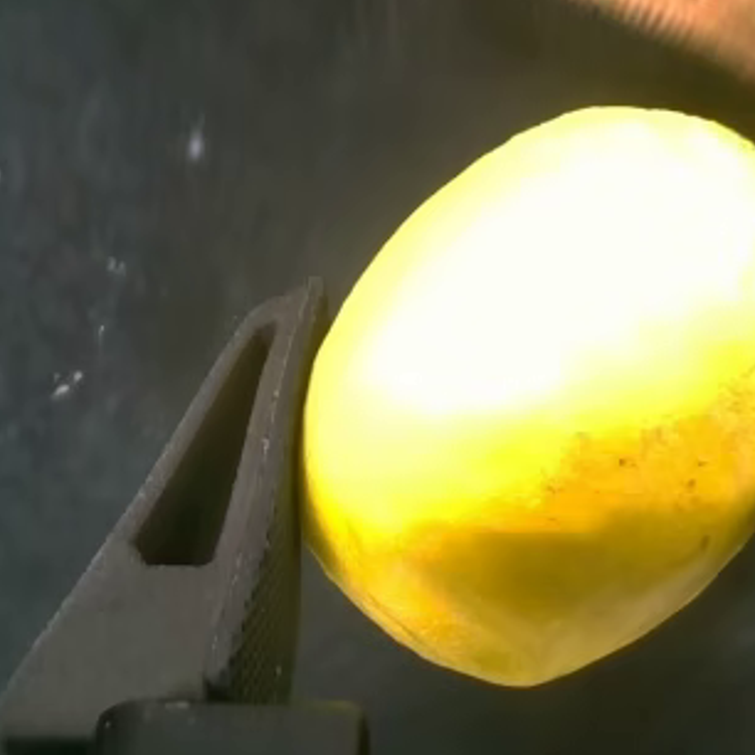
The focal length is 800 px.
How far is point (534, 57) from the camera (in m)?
0.20
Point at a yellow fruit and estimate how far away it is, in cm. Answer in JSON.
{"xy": [571, 368], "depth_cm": 8.6}
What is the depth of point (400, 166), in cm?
20.6
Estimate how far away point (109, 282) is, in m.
0.21
